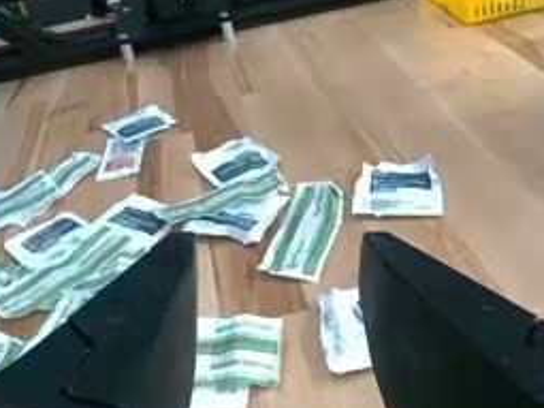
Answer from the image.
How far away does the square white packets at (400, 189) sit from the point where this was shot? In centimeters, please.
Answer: 41
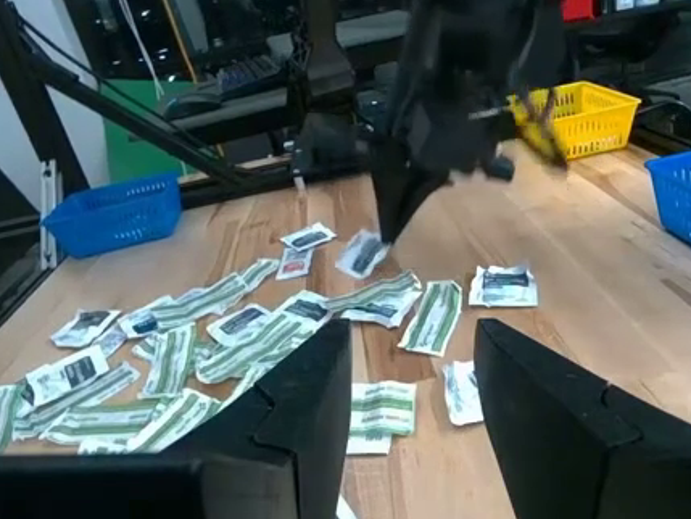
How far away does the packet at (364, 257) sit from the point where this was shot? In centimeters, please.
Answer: 50
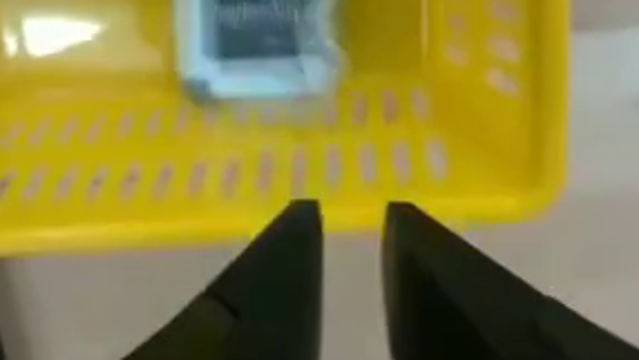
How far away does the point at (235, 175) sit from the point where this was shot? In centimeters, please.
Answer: 15
